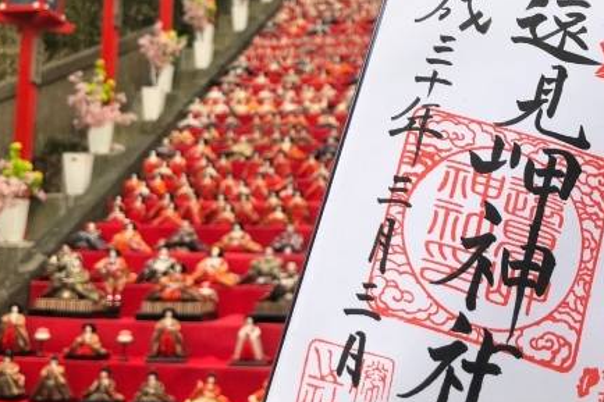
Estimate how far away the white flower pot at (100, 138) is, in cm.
848.4
